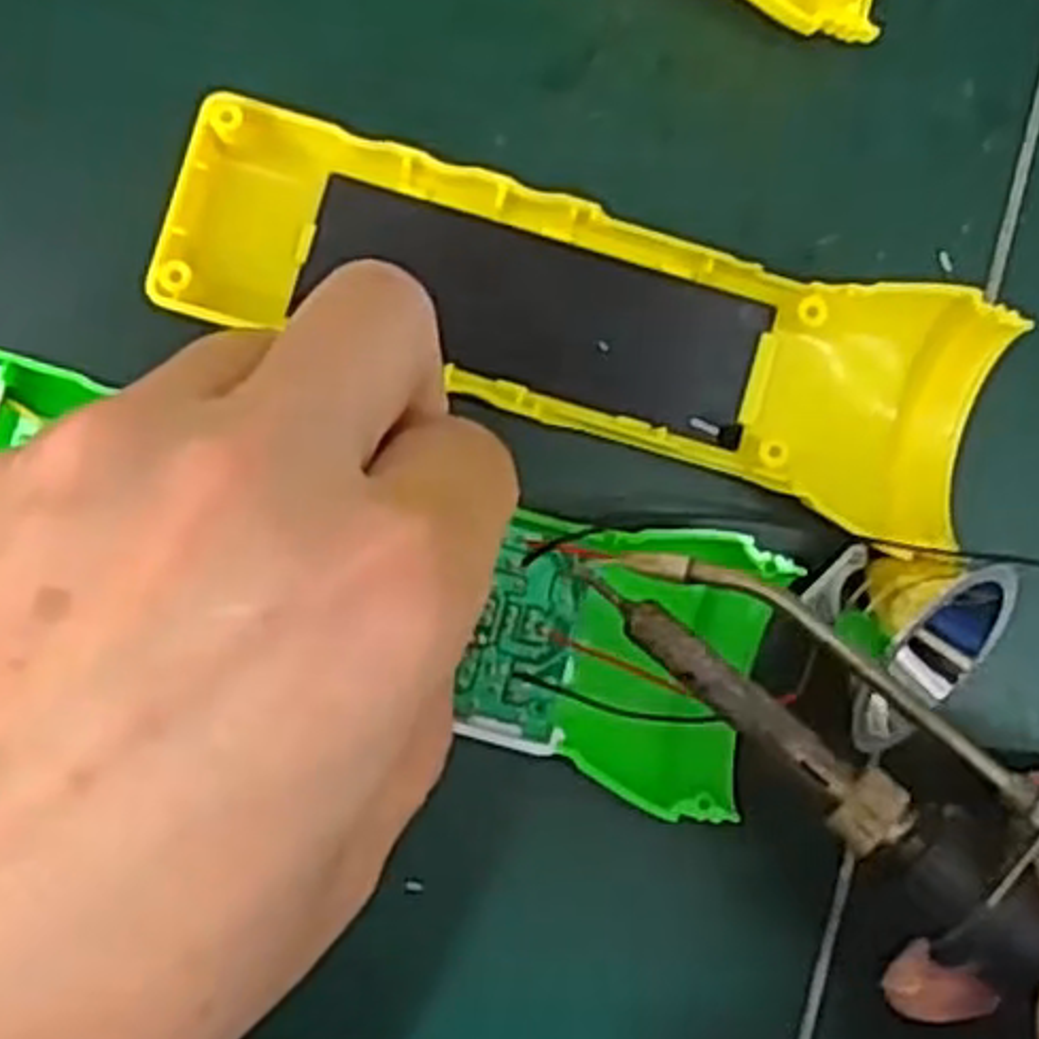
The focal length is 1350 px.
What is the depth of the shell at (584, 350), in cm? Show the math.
Endpoints: (178, 172), (963, 429)
Actual span ≈ 16.1 cm
Apparent span = √((963 - 178)² + (429 - 172)²) = 826 px
Distance from the camera = focal length · actual span / apparent span = 1350 · 16.1 / 826 = 26.3 cm
